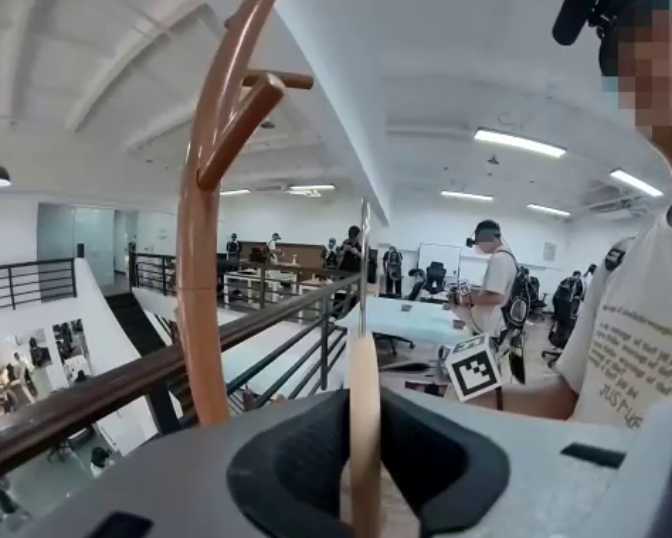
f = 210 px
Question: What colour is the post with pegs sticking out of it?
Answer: Reddish brown.

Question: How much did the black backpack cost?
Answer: The photo can't tell you that.

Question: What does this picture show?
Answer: A wide-angle view from a gripper in a large white room with railings, a brown wooden stand with pegs, desks, and several people, some wearing headsets and backpacks.

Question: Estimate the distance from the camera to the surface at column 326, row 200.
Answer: About 19.7ft.

